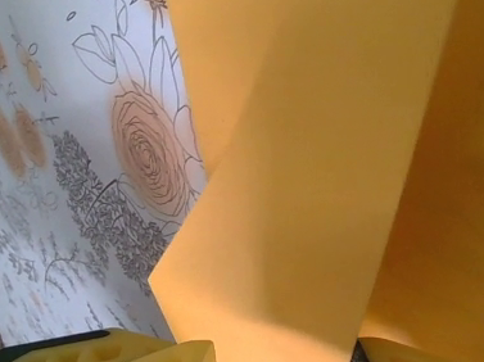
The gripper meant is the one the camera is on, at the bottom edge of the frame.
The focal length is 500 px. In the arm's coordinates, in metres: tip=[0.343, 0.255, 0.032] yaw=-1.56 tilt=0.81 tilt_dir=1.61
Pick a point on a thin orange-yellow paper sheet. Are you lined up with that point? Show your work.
Thin orange-yellow paper sheet: at (267, 272)
Where the gripper would land if lowered straight down: (311, 339)
Gap right in the image ≈ -0.009 m
Gap up in the image ≈ 0.013 m
Image right, in the arm's axes = (cos(yaw), sin(yaw)) = (cos(-1.56), sin(-1.56)) = (0.011, -1.000)
Image up, in the arm's axes = (-sin(yaw), cos(yaw)) = (1.000, 0.011)
Move = gap right · image right + gap up · image up = -0.009 · (0.011, -1.000) + 0.013 · (1.000, 0.011) = (0.013, 0.009) m
Target = tip + move = (0.343, 0.255) + (0.013, 0.009) = (0.356, 0.264) m
Distance to move = √(0.013² + 0.009²) = 0.016 m
Lined up (within 0.02 m)? 0.016 < 0.02, so yes
